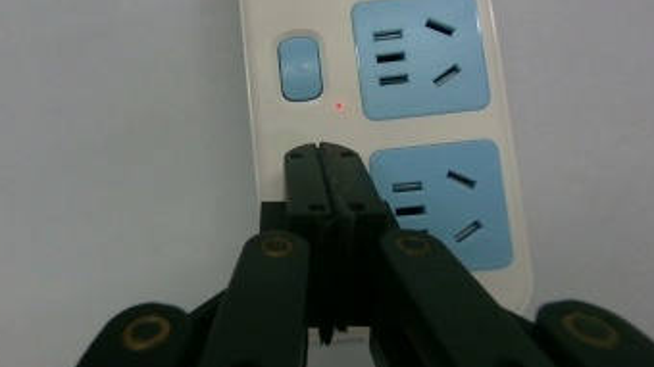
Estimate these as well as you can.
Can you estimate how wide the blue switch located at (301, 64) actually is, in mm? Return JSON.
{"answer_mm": 11}
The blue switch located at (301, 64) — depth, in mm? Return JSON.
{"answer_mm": 117}
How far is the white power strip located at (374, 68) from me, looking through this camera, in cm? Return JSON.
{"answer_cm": 11.5}
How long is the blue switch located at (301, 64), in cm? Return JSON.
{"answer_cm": 1.8}
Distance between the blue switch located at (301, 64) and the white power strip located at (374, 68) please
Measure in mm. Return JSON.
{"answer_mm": 20}
